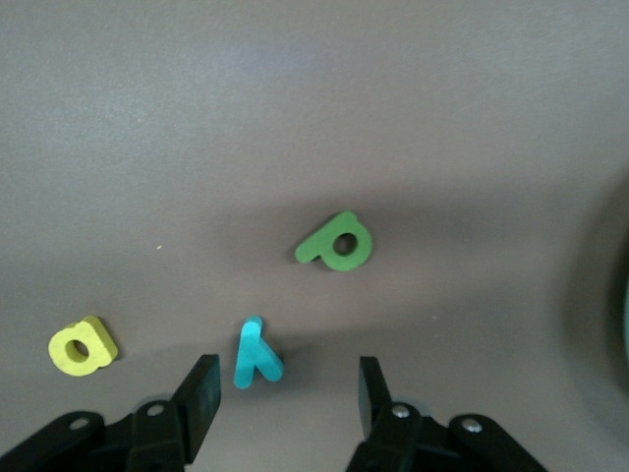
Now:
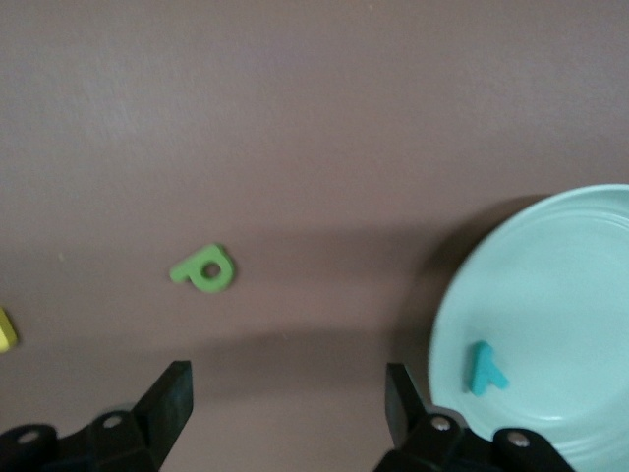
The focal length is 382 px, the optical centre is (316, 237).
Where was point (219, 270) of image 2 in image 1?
[356, 243]
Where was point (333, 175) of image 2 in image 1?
[490, 111]
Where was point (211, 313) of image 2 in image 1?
[346, 298]
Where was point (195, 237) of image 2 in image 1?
[322, 205]
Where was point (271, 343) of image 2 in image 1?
[419, 329]
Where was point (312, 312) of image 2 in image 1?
[467, 286]
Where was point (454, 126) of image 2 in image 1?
out of view
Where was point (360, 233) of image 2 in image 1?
[524, 183]
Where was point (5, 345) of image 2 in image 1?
[106, 357]
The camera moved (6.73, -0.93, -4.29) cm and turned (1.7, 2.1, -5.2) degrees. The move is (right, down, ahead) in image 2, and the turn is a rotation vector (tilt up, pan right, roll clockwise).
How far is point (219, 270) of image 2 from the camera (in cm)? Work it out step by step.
Match in image 1: (356, 243)
Lens distortion: small
With the camera's turn undone = (356, 243) rotated by (-1.7, -2.1, 5.2) degrees = (341, 257)
Parallax in x = 341 - 219 = 122 px
Pixels from centre = 341 - 316 = 25 px
Depth = (focal length · move right - pixels from centre · move ahead) / parallax = (382 · 6.73 - 25 · (-4.29)) / 122 = (2570.86 - (-107.25)) / 122 = 2678.11 / 122 = 22.0 cm
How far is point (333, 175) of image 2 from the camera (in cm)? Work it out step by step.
Match in image 1: (490, 111)
Lens distortion: small
With the camera's turn undone = (490, 111) rotated by (-1.7, -2.1, 5.2) degrees = (482, 141)
Parallax in x = 482 - 333 = 149 px
Pixels from centre = 482 - 316 = 166 px
Depth = (focal length · move right - pixels from centre · move ahead) / parallax = (382 · 6.73 - 166 · (-4.29)) / 149 = (2570.86 - (-712.14)) / 149 = 3283 / 149 = 22.0 cm
